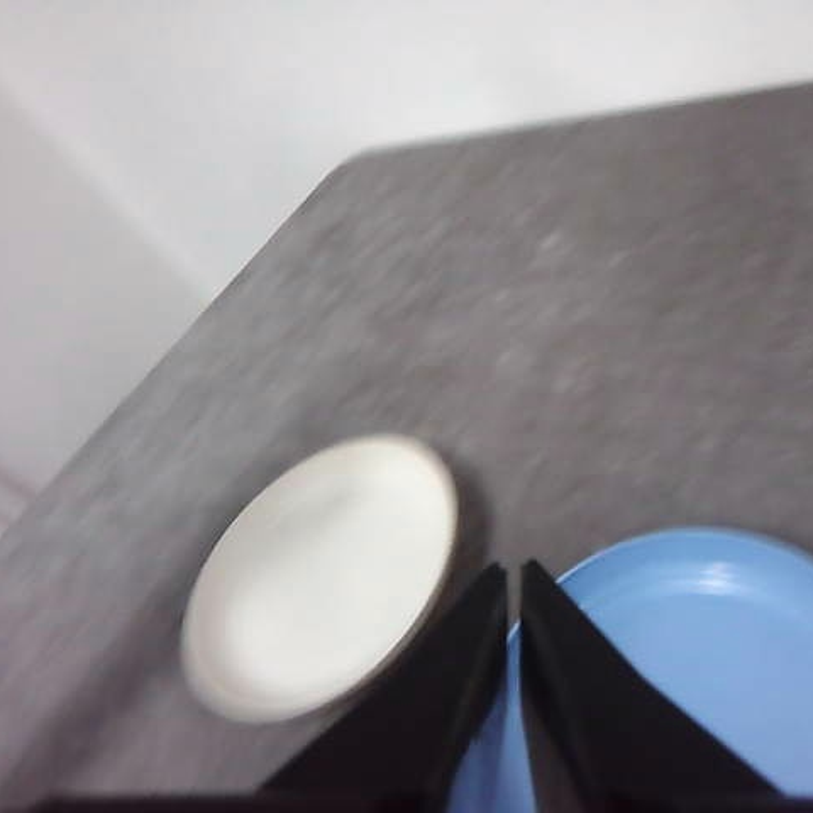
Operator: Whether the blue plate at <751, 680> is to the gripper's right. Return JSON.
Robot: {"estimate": true}
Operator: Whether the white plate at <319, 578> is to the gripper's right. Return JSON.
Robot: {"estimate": false}
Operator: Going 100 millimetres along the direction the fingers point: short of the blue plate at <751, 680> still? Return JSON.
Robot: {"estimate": true}
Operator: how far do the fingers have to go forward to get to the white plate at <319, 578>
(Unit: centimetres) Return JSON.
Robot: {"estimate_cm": 33.2}
